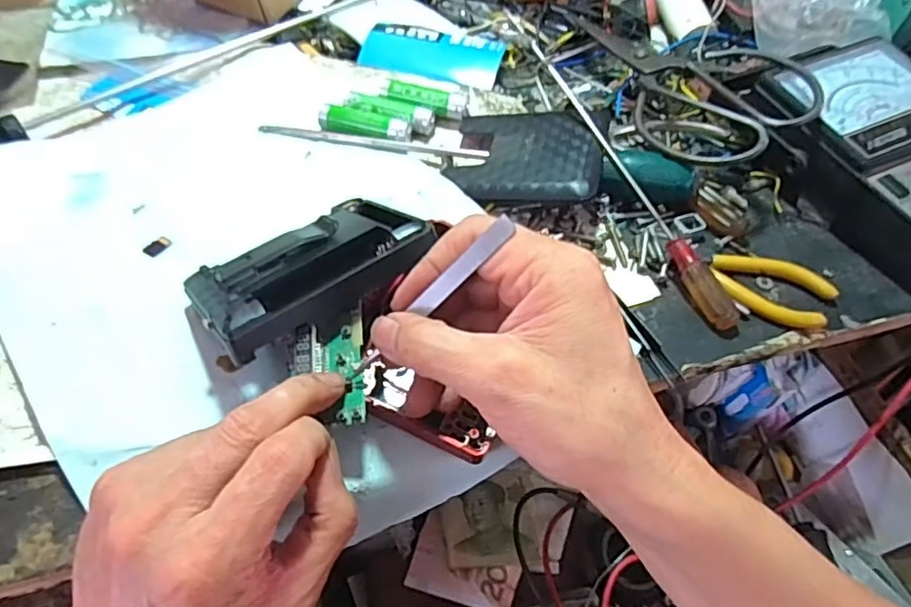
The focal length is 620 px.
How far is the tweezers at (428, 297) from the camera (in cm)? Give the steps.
Edge pixels: (346, 384), (511, 221)
Actual span across the view: about 10.1 cm
Span in the image = sqrt((511 - 346)^2 + (384 - 221)^2) = 232 px
Depth = focal length * actual span / span in the image = 620 * 10.1 / 232 = 27.0 cm
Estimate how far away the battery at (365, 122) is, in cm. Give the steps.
Edge pixels: (319, 116), (411, 130)
Actual span across the view: about 6.4 cm
Span in the image = sqrt((411 - 319)^2 + (130 - 116)^2) = 93 px
Depth = focal length * actual span / span in the image = 620 * 6.4 / 93 = 42.7 cm
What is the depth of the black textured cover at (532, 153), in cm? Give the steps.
Edge pixels: (443, 170), (602, 170)
Actual span across the view: about 10.2 cm
Span in the image = 602 - 443 = 159 px
Depth = focal length * actual span / span in the image = 620 * 10.2 / 159 = 39.8 cm
